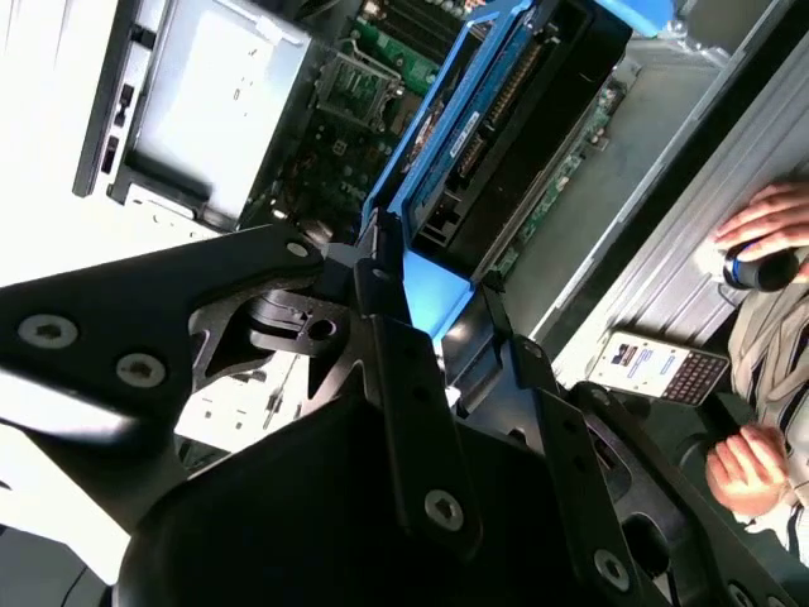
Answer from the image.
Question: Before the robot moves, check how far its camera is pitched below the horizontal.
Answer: 65°

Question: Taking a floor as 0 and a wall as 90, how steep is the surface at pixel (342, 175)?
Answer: 6°

